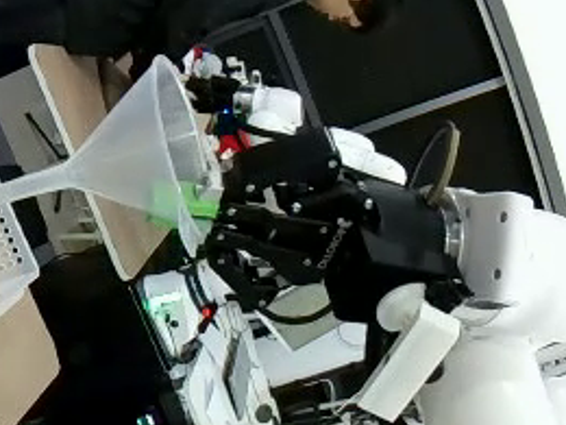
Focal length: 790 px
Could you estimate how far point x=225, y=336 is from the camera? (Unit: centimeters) 246.5
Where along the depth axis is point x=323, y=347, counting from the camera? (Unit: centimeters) 335.2
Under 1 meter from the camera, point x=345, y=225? yep
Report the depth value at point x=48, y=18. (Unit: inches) 76.8
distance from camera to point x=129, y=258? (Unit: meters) 1.919
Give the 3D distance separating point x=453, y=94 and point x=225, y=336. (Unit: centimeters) 296.9
